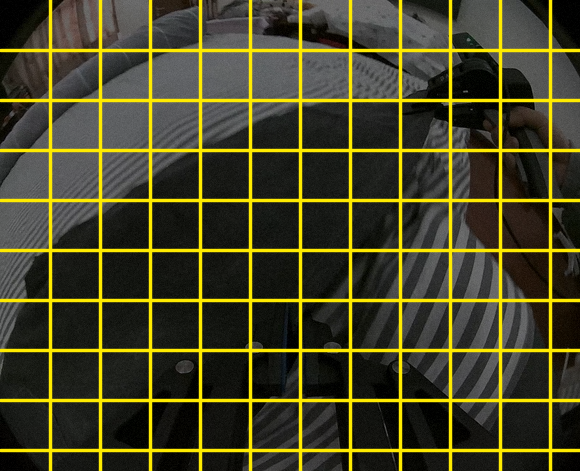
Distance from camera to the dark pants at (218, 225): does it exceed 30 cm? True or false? false
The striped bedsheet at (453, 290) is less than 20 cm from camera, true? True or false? true
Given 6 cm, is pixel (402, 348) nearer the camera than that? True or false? false
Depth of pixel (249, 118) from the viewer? 26.1 cm
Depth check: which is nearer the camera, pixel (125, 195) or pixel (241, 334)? pixel (241, 334)
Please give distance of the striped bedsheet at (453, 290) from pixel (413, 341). 4.4 cm
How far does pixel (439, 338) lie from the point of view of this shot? 11.2 cm
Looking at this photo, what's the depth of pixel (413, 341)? 12.2 cm
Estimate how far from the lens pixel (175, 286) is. 13.7 cm
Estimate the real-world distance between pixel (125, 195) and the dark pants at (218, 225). 13.4 cm
